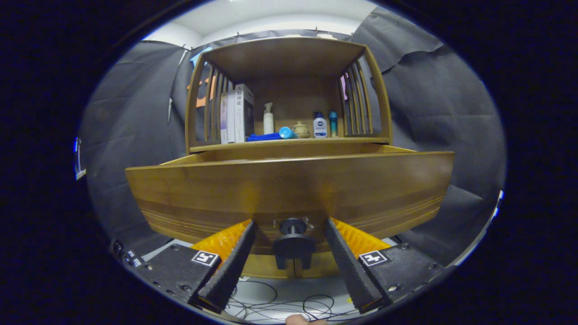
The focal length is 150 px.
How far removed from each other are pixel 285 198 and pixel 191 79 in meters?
0.466

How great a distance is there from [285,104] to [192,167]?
602mm

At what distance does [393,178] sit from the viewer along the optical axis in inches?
5.26

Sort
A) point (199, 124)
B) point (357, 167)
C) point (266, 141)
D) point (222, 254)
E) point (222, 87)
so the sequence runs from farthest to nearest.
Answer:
point (199, 124), point (222, 87), point (266, 141), point (357, 167), point (222, 254)

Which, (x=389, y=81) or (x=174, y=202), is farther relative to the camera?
(x=389, y=81)

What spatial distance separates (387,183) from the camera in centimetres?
13.5

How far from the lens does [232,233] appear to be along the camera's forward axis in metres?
0.108

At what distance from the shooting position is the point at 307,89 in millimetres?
608

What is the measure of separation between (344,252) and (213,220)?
0.466 feet

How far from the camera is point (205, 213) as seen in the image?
13.7 centimetres

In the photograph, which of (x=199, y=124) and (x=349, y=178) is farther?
(x=199, y=124)

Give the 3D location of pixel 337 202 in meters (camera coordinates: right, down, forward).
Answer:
(0.044, 0.044, 0.137)

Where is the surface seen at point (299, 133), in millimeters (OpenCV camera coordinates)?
(25, -143, 580)

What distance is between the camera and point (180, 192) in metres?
0.129

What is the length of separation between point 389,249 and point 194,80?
1.792 feet

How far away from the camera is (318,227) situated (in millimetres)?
145

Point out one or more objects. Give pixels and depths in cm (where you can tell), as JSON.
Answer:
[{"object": "countertop", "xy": [289, 142], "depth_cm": 31.0}, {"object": "wooden cabinet", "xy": [289, 58], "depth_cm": 41.2}, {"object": "small round lidded jar", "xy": [301, 129], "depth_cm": 57.6}, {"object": "slim teal bottle", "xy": [333, 123], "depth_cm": 62.7}, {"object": "dark round drawer knob", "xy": [293, 241]}, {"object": "white spray bottle", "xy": [268, 118], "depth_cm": 59.8}]

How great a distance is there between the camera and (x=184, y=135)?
92.5 cm
